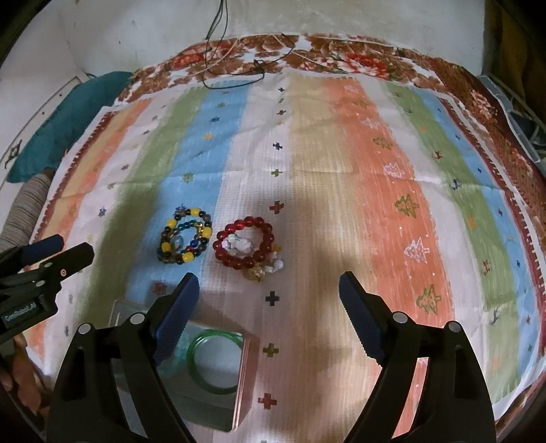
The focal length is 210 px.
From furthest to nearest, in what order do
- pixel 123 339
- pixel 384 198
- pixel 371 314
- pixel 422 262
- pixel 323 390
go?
pixel 384 198 → pixel 422 262 → pixel 323 390 → pixel 371 314 → pixel 123 339

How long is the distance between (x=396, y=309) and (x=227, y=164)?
312 millimetres

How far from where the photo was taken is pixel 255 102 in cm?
41.6

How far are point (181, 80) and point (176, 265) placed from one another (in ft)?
2.18

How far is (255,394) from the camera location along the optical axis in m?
0.16

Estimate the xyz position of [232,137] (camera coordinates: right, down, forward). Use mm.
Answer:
(-73, -156, 356)

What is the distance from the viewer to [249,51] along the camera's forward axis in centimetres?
59.3

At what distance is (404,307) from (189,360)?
0.810ft

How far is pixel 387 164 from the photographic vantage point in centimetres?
29.8

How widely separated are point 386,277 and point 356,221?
0.08m

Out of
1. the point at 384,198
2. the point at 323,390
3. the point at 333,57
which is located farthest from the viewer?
the point at 333,57

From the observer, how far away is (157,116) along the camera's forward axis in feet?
1.46

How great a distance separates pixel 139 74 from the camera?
24.81 inches

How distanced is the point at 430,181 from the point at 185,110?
551 mm

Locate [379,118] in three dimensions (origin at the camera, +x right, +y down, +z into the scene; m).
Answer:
(0.232, -0.227, 0.370)

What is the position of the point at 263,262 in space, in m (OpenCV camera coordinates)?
(-0.010, 0.045, 0.233)

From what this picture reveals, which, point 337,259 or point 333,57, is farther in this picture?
point 333,57

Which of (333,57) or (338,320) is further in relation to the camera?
(333,57)

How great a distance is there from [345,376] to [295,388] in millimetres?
51

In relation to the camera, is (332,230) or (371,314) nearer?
(371,314)

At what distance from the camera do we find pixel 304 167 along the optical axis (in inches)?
11.88

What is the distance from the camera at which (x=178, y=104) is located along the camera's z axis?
18.24 inches

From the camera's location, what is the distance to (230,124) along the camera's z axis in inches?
15.04
